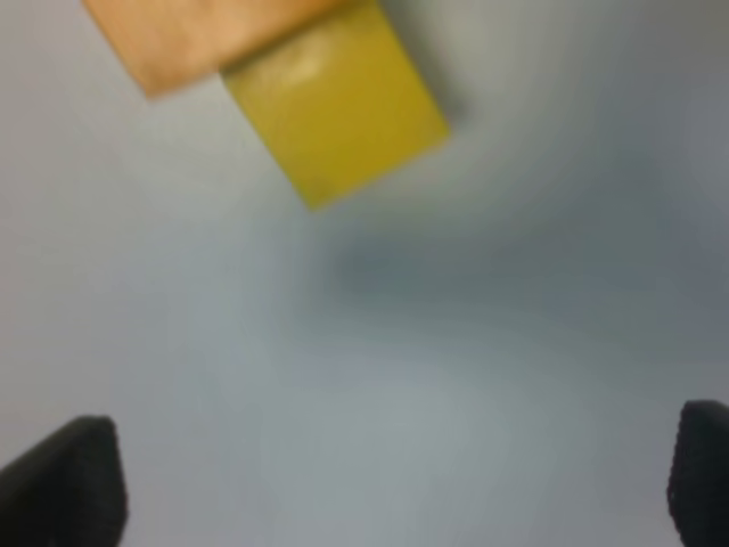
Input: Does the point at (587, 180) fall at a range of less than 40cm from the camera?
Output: yes
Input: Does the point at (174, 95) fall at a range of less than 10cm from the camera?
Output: no
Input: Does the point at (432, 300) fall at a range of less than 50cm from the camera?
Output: yes
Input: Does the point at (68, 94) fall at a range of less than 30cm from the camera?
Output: yes
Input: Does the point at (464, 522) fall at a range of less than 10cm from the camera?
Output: no
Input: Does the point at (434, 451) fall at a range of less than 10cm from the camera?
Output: no
